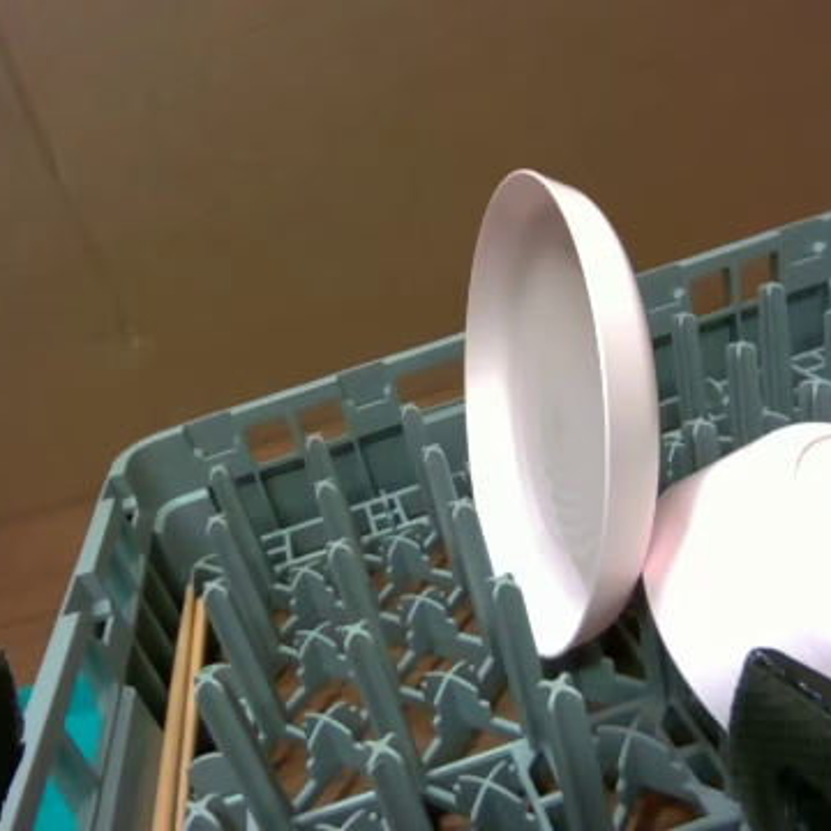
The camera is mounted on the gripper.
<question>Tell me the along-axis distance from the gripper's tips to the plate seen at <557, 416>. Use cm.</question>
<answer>22.9</answer>
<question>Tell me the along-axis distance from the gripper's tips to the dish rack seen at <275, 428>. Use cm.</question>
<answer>33.1</answer>
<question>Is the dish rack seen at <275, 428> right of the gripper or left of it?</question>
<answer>left</answer>
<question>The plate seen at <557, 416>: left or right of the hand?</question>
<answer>right</answer>
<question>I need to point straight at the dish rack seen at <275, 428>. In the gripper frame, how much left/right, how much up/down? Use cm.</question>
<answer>left: 5.9, then down: 12.3</answer>
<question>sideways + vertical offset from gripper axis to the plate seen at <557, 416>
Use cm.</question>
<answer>right: 8.0, then down: 6.8</answer>
